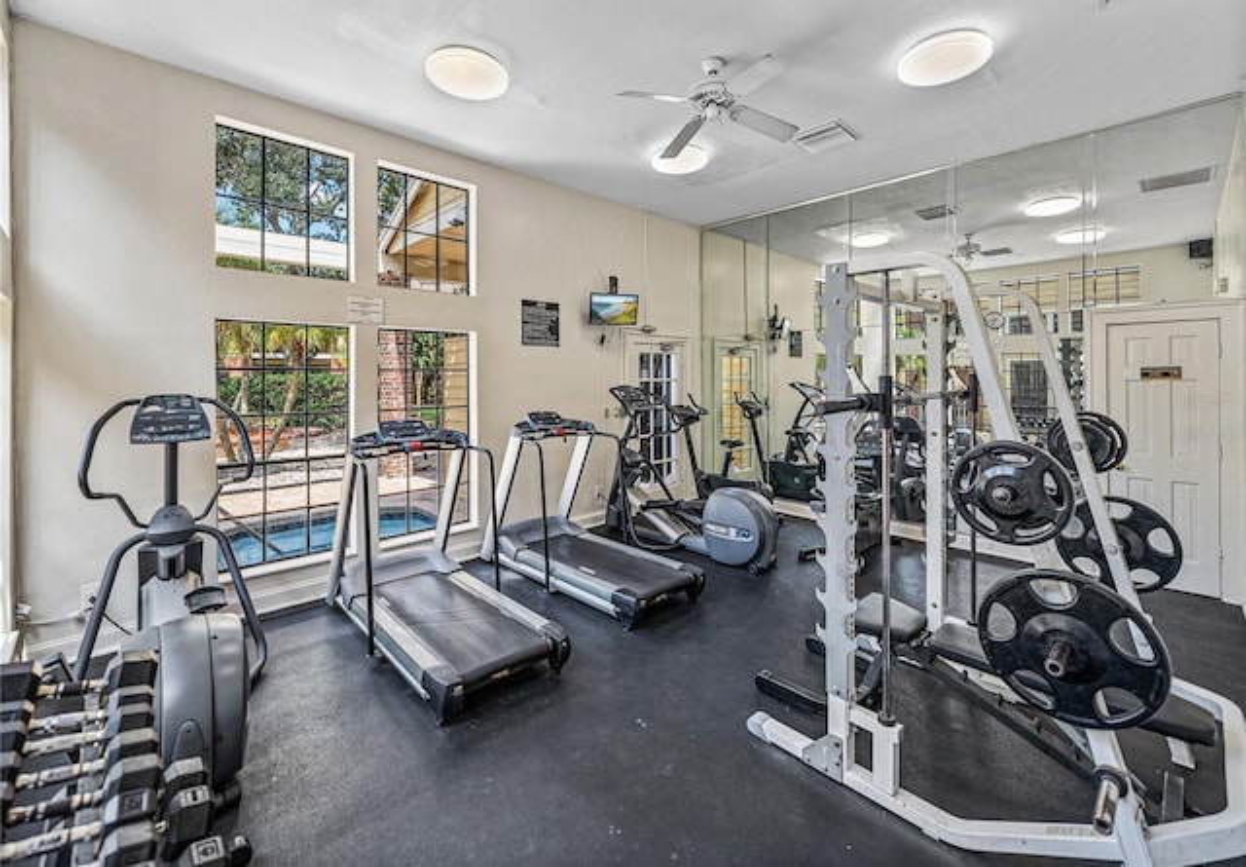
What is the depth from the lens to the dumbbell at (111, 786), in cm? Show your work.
Edges: (7, 810), (161, 769)
Real size across the view: about 28.9 cm
Size in pixels = sqrt((161 - 7)^2 + (810 - 769)^2) = 159 px
Focal length: about 590 px
Distance from the camera = focal length * real size / size in pixels = 590 * 28.9 / 159 = 107.2 cm
